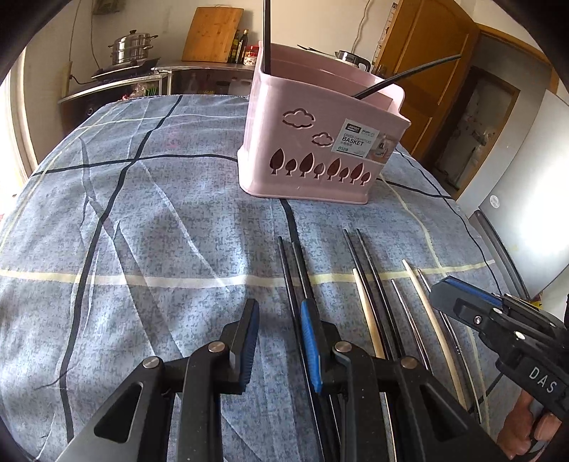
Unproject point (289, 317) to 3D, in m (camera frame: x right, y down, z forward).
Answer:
(0.005, 0.042, 0.131)

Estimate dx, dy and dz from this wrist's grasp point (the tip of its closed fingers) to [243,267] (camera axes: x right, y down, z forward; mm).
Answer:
(-26, -22, 13)

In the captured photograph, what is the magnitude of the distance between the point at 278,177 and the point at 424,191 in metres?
0.28

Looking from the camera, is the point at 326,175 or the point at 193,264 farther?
the point at 326,175

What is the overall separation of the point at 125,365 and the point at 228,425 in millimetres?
65

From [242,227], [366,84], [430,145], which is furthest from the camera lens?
[430,145]

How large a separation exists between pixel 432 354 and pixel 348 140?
0.20 m

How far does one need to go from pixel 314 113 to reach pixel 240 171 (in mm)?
99

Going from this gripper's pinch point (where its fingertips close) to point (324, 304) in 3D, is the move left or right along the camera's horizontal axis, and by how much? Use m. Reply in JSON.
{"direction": "right", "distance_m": 0.029}

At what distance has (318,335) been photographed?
0.09 metres

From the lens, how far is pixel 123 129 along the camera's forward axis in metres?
0.23

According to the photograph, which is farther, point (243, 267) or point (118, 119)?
point (118, 119)

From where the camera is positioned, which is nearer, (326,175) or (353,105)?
(353,105)

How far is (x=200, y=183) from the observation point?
0.613 ft

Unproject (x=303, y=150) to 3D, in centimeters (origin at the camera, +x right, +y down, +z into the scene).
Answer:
(1.8, -8.4, 17.4)

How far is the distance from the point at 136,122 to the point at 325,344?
15.52 inches

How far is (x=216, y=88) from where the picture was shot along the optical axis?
1.08 meters

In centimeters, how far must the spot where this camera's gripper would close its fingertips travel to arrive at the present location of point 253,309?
2.5

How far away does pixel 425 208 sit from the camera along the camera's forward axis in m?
0.27

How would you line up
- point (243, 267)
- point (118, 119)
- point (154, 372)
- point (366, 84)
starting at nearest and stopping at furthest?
point (154, 372), point (243, 267), point (366, 84), point (118, 119)

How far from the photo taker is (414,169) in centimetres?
37.6

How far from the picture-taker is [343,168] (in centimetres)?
19.7

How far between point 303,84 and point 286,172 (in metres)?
0.08

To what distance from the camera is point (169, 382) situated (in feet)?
0.20

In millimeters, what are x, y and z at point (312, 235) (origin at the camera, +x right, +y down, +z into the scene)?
(25, -11, 177)

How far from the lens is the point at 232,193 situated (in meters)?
0.19

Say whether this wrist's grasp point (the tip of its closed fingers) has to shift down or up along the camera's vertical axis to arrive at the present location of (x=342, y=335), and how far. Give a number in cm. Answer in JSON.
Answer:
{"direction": "down", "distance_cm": 2.1}
